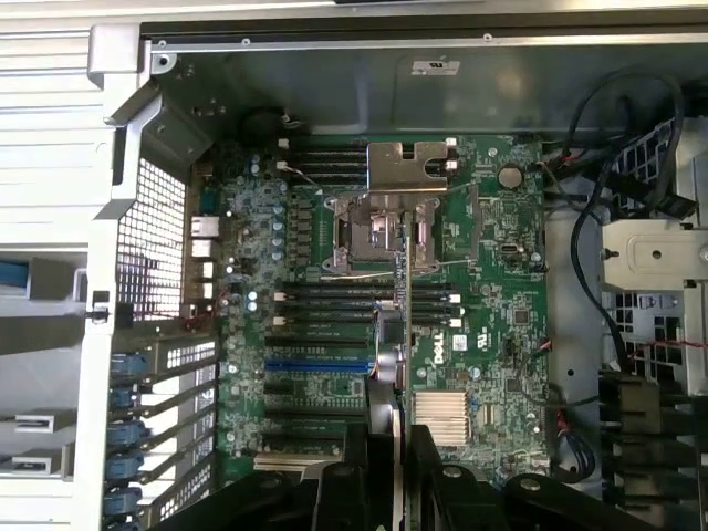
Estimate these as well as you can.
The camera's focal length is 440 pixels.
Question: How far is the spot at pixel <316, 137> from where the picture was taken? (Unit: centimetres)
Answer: 40 cm.

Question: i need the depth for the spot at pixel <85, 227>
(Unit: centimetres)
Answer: 43 cm.

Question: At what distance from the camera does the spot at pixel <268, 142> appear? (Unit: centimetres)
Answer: 40 cm.

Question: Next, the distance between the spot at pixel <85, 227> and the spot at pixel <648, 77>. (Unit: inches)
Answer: 19 in.

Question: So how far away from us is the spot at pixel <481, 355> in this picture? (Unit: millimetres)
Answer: 374 mm.

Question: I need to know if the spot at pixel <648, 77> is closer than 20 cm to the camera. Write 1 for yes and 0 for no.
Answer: 0

